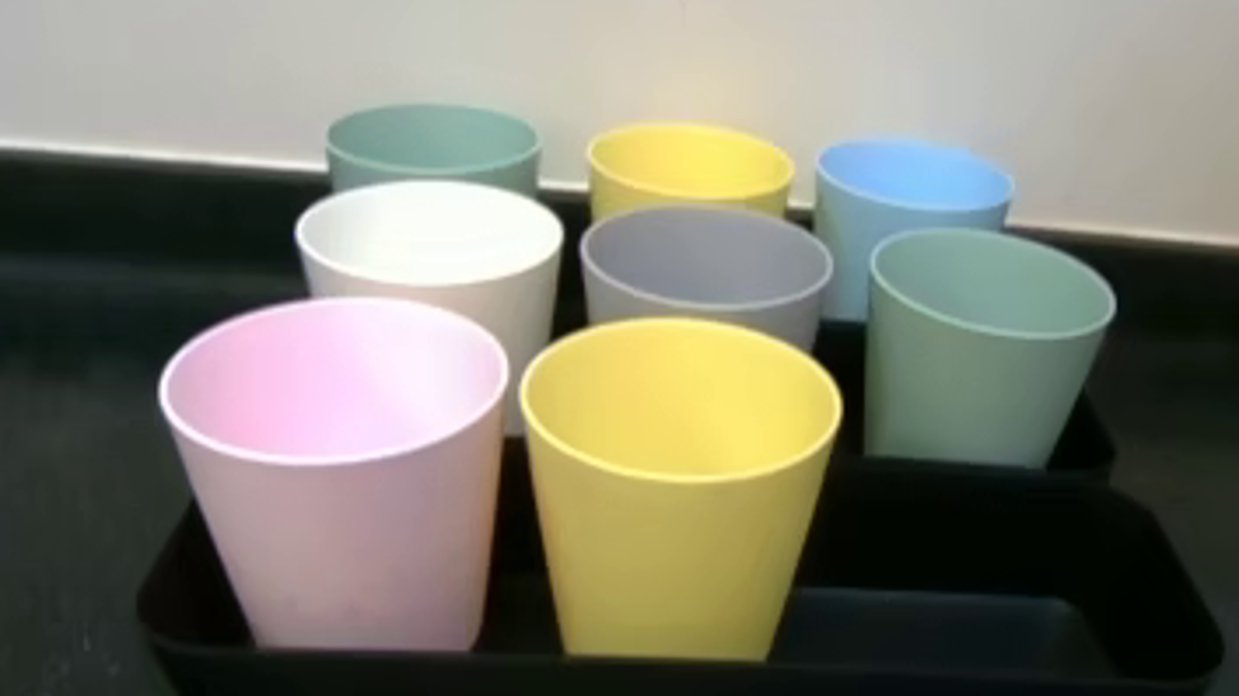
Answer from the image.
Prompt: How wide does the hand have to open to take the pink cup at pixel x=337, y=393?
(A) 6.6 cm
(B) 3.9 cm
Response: A

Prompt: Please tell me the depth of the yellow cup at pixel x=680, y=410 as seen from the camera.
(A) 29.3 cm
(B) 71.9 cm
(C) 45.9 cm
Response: A

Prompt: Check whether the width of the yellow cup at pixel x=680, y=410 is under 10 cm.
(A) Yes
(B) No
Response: A

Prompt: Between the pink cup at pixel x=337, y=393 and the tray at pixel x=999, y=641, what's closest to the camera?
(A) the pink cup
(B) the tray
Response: A

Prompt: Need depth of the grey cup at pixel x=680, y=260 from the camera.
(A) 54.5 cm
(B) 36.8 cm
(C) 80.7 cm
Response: B

